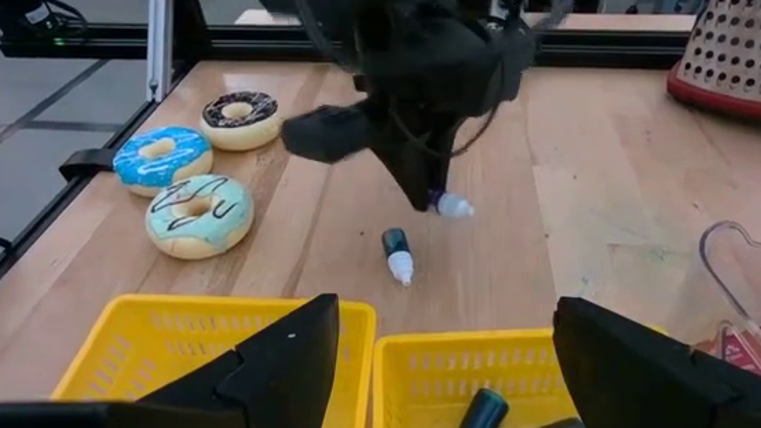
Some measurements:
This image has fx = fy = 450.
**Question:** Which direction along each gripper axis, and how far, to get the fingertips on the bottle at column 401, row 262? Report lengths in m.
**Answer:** Move 0.011 m left, 0.075 m down and 0.200 m forward.

